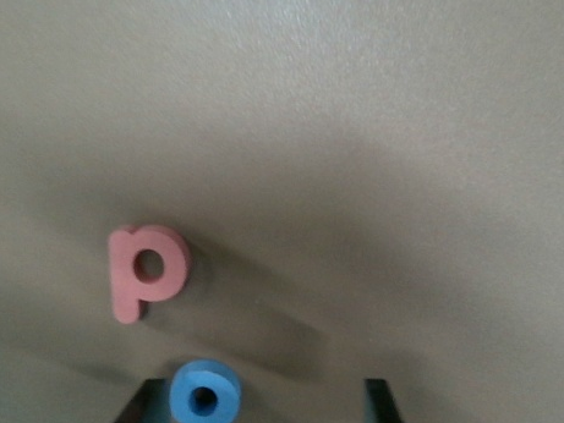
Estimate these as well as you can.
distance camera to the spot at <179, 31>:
5.8 inches
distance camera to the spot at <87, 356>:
6.7 inches
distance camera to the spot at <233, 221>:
6.3 inches
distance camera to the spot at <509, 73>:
5.8 inches
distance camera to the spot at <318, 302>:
6.5 inches
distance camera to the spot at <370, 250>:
6.3 inches
